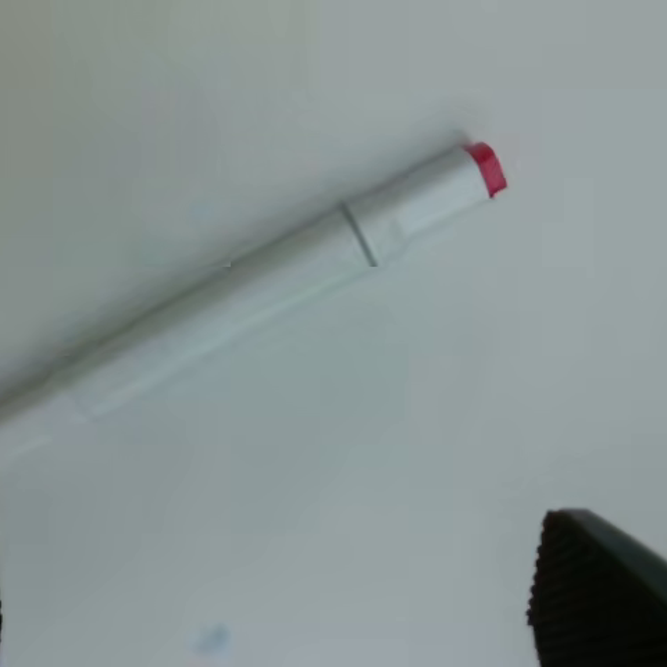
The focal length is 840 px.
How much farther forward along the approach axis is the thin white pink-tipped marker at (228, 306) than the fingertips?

Roughly 0.115 m ahead of the tips.

